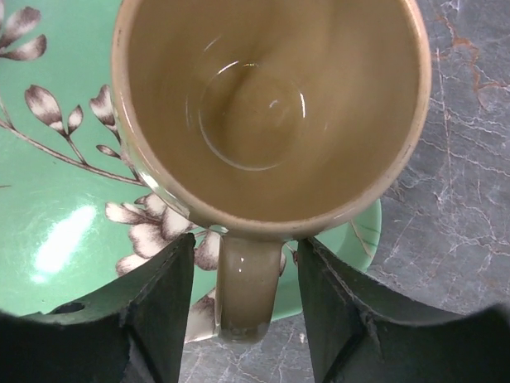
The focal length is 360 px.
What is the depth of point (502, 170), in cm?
19.6
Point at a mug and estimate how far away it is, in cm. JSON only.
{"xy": [271, 90], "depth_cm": 16.1}
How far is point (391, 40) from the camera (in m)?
0.108
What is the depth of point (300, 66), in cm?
15.0
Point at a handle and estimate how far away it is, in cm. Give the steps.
Location: (249, 257)
Endpoints: (217, 287), (275, 293)
Span in the image = √((275 − 217)² + (293 − 287)²) = 58 px
Actual span ≈ 1.9 cm
Depth = focal length × actual span / span in the image = 360 × 1.9 / 58 = 11.8 cm
